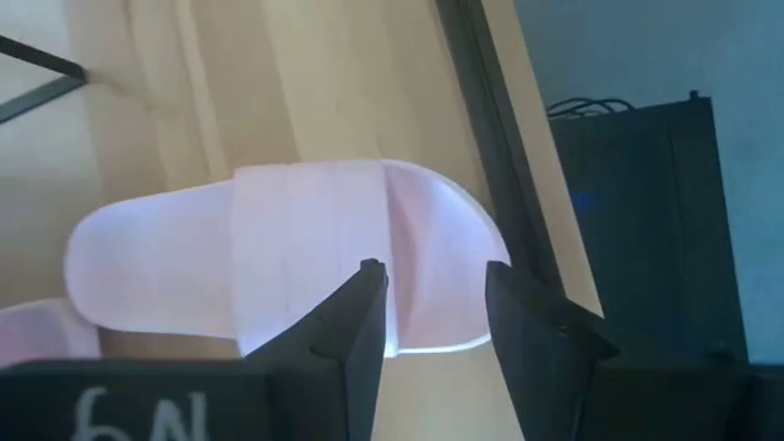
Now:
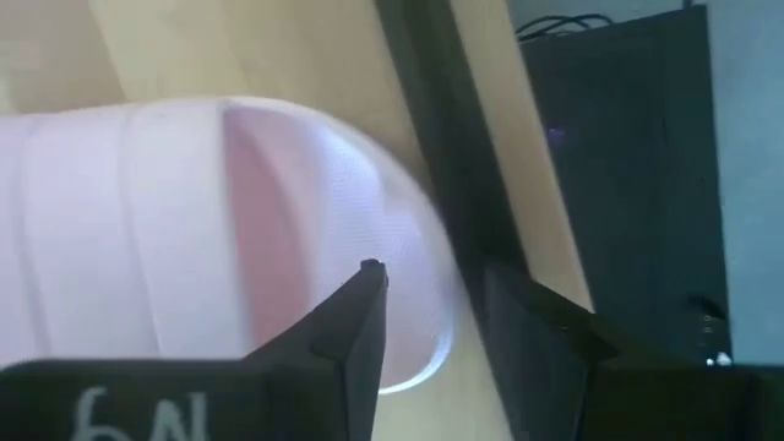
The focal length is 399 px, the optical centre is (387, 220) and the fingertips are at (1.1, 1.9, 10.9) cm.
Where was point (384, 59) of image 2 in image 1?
[469, 140]
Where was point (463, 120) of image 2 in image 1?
[520, 184]
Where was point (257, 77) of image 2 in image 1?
[387, 147]
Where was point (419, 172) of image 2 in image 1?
[492, 217]
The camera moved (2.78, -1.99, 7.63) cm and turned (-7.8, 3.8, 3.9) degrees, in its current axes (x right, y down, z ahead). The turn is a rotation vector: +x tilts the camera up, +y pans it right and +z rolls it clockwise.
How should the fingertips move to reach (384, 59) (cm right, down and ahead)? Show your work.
In image 1: (469, 140)
Lens distortion: small
Without the rotation = (469, 140) rotated by (7.8, -3.8, -3.9) degrees = (437, 78)
Parallax in x = 437 − 384 = 53 px
Pixels from centre = 437 − 387 = 50 px
Depth = (focal length × move right − pixels from centre × move ahead) ÷ parallax = (399 × 2.78 − 50 × 7.63) ÷ 53 = (1109.22 − 381.5) ÷ 53 = 727.72 ÷ 53 = 13.7 cm
Right of the camera = (x − centre x) × depth ÷ focal length = (384 − 387) × 13.7 ÷ 399 = -0.1 cm
Down from the camera = (y − centre y) × depth ÷ focal length = (59 − 220) × 13.7 ÷ 399 = -5.5 cm
From the fingertips = (right, down, depth) − fingertips = (-0.1, -5.5, 13.7) − (1.1, 1.9, 10.9) = (-1.2, -7.4, 2.8) cm
Between the fingers? no
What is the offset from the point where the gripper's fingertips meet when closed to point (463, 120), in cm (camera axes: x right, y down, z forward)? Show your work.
In image 1: (520, 184)
Lens distortion: small
Without the rotation = (520, 184) rotated by (7.8, -3.8, -3.9) degrees = (489, 121)
Parallax in x = 489 − 463 = 26 px
Pixels from centre = 489 − 387 = 102 px
Depth = (focal length × move right − pixels from centre × move ahead) ÷ parallax = (399 × 2.78 − 102 × 7.63) ÷ 26 = (1109.22 − 778.26) ÷ 26 = 330.96 ÷ 26 = 12.7 cm
Right of the camera = (x − centre x) × depth ÷ focal length = (463 − 387) × 12.7 ÷ 399 = 2.4 cm
Down from the camera = (y − centre y) × depth ÷ focal length = (120 − 220) × 12.7 ÷ 399 = -3.2 cm
From the fingertips = (right, down, depth) − fingertips = (2.4, -3.2, 12.7) − (1.1, 1.9, 10.9) = (1.3, -5.1, 1.8) cm
Between the fingers? no
